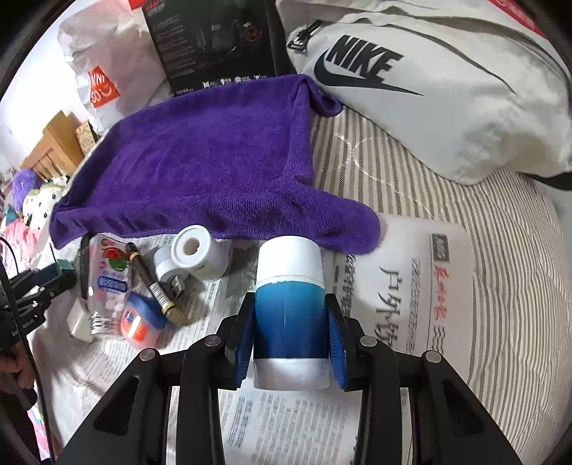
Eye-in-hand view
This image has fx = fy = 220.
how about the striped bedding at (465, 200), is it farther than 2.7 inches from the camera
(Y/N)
Y.
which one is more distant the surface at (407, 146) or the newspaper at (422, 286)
The surface at (407, 146).
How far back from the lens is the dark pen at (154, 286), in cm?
Approx. 12.7 centimeters.
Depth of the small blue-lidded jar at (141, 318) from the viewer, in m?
Approx. 0.114 meters.
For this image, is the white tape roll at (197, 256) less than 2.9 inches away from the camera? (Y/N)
N.
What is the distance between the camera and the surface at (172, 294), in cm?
Approx. 13.2 centimeters.
